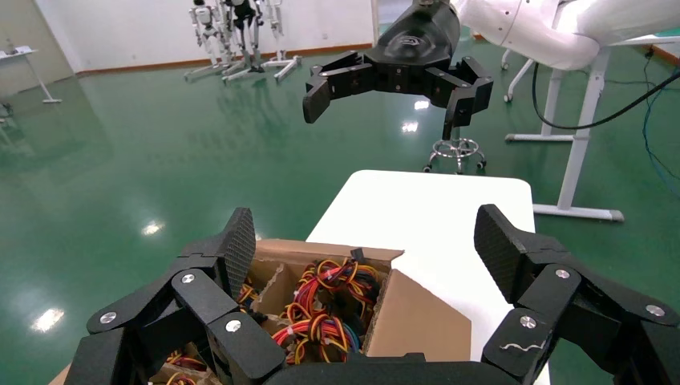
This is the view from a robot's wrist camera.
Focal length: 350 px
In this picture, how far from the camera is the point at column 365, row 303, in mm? 424 millimeters
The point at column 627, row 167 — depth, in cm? 231.1 centimeters
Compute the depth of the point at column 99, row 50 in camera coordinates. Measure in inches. 245.9 inches
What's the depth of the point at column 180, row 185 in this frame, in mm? 2722 millimeters
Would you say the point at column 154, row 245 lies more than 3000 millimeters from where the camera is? No
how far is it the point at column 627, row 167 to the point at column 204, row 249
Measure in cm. 294.7 centimeters
